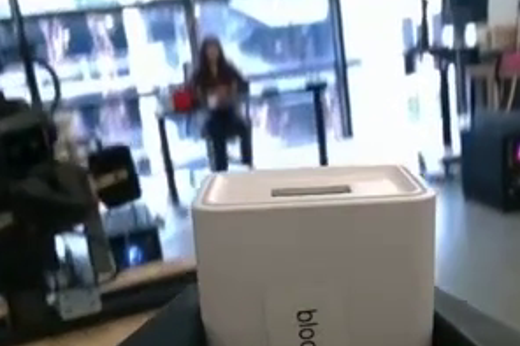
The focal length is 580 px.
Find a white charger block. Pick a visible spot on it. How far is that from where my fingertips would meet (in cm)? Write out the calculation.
Where the fingertips would meet: at (322, 315), depth ≈ 10.9 cm
White charger block: at (315, 234), depth ≈ 8.5 cm
Ahead = object depth − fingertip depth = 8.5 − 10.9 = -2.4 cm
Right of the fingertips ≈ -0.3 cm
Down from the fingertips ≈ -1.6 cm
Straight-line distance = √(ahead² + right² + down²) = √((-2.4)² + (-0.3)² + (-1.6)²) = 2.9 cm
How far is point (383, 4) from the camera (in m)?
4.54
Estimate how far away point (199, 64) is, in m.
4.21
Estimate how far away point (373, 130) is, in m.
4.72
